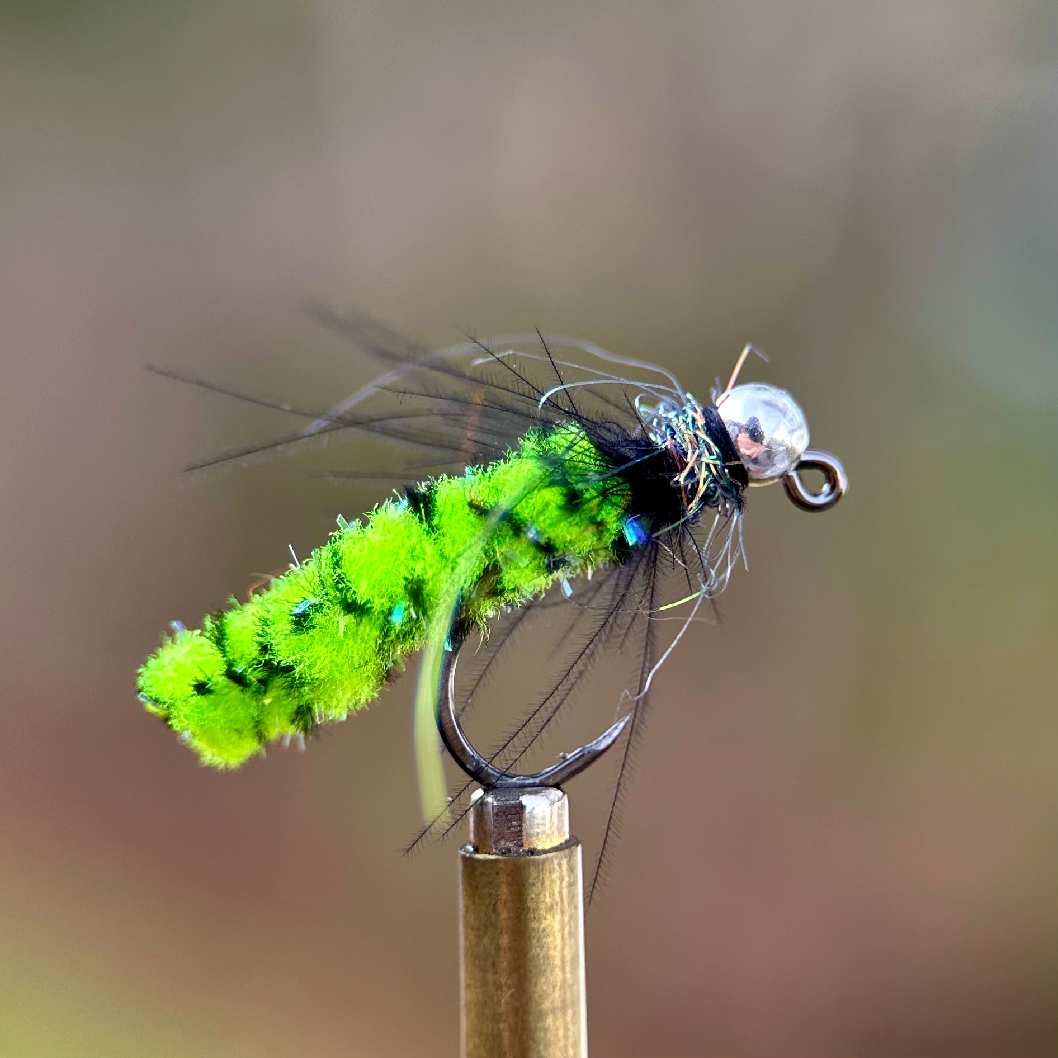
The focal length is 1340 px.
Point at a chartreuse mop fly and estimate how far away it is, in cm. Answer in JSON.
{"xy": [493, 535], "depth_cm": 4.4}
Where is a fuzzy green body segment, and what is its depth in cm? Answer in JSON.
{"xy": [388, 597], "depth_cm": 4.4}
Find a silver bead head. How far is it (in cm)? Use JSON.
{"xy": [764, 430], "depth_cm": 4.4}
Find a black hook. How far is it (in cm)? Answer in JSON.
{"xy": [492, 771], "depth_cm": 4.5}
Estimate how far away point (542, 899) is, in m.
0.041
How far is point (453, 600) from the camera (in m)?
0.044
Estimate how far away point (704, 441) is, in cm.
4.5
